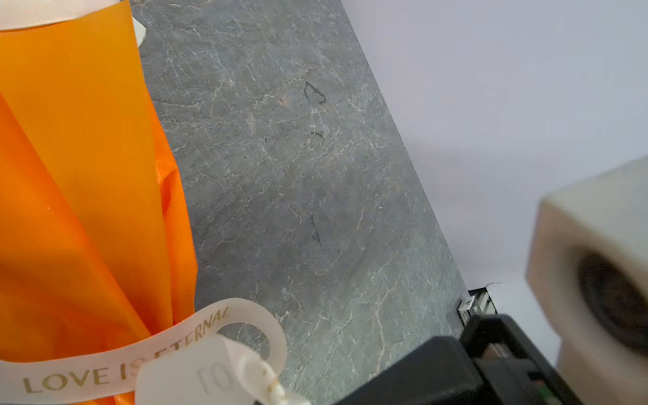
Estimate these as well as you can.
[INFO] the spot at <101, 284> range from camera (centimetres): 13.6
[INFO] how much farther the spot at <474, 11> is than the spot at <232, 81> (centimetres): 26.8
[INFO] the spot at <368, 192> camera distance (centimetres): 50.5
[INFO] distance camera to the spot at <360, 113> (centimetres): 57.3
